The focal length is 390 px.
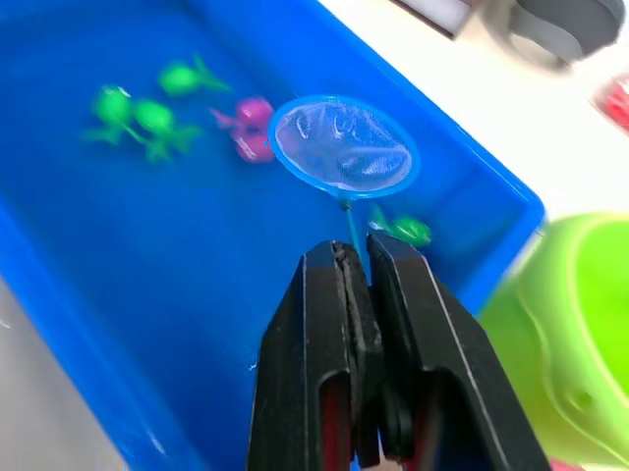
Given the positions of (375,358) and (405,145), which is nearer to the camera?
(375,358)

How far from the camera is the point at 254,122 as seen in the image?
222 mm

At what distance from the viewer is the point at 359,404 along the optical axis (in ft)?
0.202

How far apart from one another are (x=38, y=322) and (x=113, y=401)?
0.105 feet

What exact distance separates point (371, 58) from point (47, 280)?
0.187 m

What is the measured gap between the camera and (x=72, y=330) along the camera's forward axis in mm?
108

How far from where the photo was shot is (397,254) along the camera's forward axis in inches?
3.00

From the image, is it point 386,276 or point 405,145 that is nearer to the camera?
point 386,276

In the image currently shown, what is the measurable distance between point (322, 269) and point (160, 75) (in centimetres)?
20.2

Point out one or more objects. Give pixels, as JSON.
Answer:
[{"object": "net", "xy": [343, 144]}]

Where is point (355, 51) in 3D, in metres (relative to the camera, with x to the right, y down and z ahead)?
(0.023, -0.102, 0.215)

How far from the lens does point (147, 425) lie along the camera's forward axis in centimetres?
9.9

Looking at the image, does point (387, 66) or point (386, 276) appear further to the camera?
point (387, 66)

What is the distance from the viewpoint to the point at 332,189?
186 mm

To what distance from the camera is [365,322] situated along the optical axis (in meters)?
0.065

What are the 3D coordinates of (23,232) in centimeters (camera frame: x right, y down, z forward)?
(-9.1, 0.0, 11.9)

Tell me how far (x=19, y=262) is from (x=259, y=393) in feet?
0.327

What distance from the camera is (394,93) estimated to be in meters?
0.214
